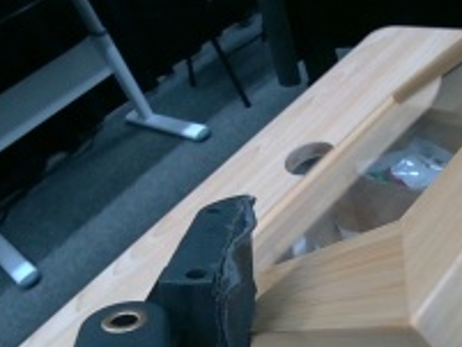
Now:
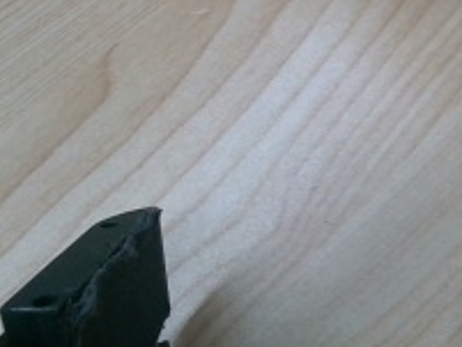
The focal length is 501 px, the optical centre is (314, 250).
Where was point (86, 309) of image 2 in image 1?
on the gripper
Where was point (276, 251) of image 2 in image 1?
out of view
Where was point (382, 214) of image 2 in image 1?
out of view
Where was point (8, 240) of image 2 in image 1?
out of view
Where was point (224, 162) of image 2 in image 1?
out of view
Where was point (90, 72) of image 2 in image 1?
out of view
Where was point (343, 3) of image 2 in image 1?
out of view
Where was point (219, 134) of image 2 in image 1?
out of view
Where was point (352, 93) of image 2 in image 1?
out of view
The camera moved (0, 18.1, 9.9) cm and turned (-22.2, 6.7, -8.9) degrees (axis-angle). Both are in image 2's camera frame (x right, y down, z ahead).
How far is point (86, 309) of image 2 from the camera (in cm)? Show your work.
Same point in image 1: it moves with the camera, so can't triangulate
Estimated depth ~ 6.3 cm
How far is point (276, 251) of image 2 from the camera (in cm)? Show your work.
Same point in image 1: out of view, so can't triangulate
Estimated depth ~ 11.2 cm
